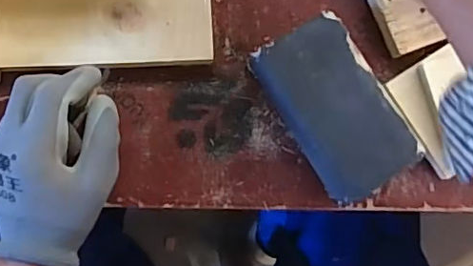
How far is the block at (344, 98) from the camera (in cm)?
43.9
